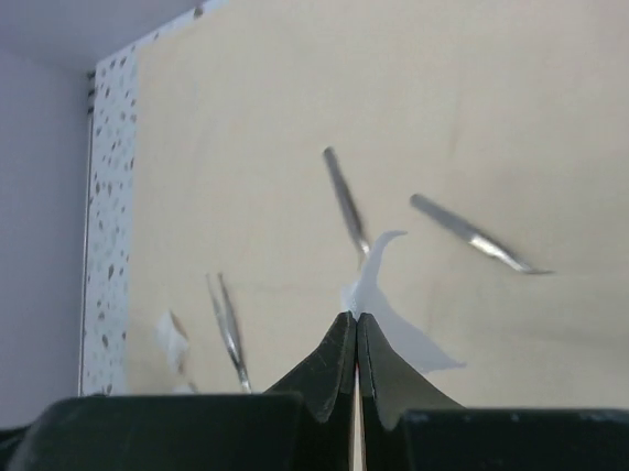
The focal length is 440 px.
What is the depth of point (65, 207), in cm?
72.3
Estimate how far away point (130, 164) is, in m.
0.595
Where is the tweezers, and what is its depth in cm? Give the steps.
Position in the image: (456, 225)
Edges: (411, 198), (535, 273)
Span in the image = sqrt((535 - 411)^2 + (273 - 198)^2) = 145 px
True span ≈ 10.7 cm
Depth = focal length * true span / span in the image = 440 * 10.7 / 145 = 32.5 cm
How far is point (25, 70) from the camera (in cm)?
67.6
